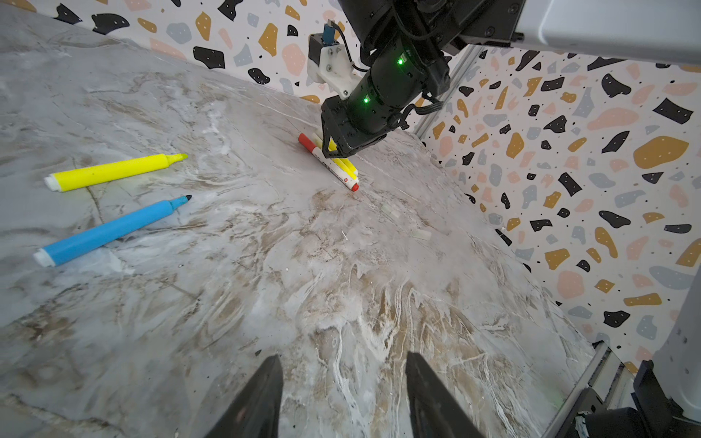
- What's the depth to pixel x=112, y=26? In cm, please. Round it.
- 42 cm.
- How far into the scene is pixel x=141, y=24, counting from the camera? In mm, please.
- 434 mm.
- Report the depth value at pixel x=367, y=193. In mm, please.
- 469 mm.
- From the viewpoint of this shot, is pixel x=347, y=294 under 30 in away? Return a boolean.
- True
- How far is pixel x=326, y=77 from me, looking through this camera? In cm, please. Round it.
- 33 cm.
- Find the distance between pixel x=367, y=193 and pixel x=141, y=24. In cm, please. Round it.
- 48 cm.
